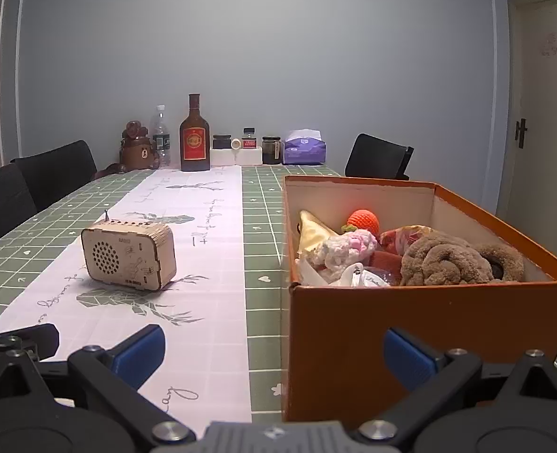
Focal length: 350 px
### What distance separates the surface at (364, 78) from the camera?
About 124.6 centimeters

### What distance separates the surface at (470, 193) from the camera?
About 145.4 centimeters

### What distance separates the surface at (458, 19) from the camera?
About 118.4 centimeters

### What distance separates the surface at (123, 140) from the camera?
About 114.0 centimeters

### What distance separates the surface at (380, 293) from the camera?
About 17.1 centimeters

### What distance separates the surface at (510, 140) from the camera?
About 243.1 centimeters

